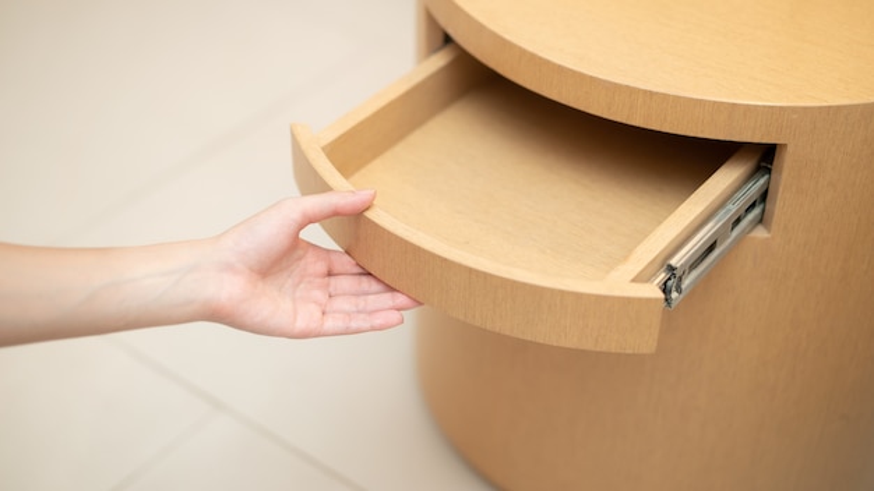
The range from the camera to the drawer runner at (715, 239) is 1.5 m.
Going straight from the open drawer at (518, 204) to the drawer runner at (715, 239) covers 0.2 m.
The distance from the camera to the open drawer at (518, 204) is 1.7 m.
